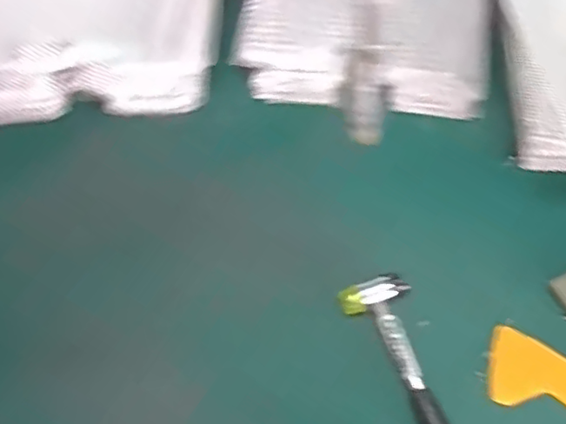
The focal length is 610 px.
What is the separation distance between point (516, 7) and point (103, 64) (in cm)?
46.8

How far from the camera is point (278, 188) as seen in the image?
28.64 inches

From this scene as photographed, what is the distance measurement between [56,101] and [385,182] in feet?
1.30

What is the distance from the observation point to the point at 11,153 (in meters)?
0.67

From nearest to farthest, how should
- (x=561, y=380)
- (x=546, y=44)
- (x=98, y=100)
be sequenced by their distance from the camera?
(x=561, y=380), (x=546, y=44), (x=98, y=100)

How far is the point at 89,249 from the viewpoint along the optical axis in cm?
63.7

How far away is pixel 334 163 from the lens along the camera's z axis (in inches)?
28.93

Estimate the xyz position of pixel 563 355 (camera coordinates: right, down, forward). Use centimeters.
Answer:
(25.0, 12.8, 53.5)

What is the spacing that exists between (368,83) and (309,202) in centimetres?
15.6

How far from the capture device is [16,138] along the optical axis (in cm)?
68.4

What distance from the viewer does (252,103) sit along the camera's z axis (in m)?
0.72

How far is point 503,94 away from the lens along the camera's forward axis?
0.68m

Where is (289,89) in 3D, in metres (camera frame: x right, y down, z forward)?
(0.007, -0.142, 0.709)

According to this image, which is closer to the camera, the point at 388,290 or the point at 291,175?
the point at 388,290

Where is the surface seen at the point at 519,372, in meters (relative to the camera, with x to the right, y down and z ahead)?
(0.210, 0.142, 0.535)

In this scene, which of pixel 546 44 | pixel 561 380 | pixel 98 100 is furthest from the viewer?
pixel 98 100

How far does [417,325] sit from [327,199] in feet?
0.75

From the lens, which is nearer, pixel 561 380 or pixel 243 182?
pixel 561 380

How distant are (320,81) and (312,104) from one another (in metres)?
0.03

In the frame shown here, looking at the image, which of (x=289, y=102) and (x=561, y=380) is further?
(x=289, y=102)

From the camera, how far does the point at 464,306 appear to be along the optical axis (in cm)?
56.8

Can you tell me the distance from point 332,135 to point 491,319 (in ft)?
0.93

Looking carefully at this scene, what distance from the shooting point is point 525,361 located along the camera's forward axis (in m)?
0.54
